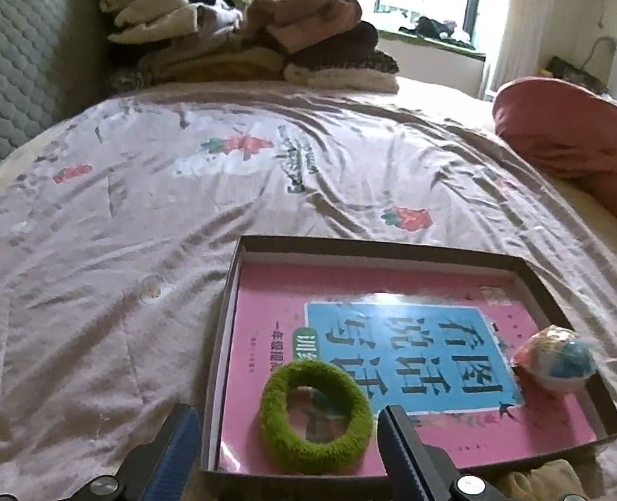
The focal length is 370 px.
i need the depth for point (161, 494)
[A] 2.7 in
[B] 1.4 in
Answer: A
Would you say point (387, 91) is behind point (17, 221), depth-wise, from the camera's view?
[A] Yes
[B] No
Answer: A
Measure the straight-line distance from point (71, 200) to point (42, 493).
[A] 15.0 in
[B] 8.6 in
Answer: A
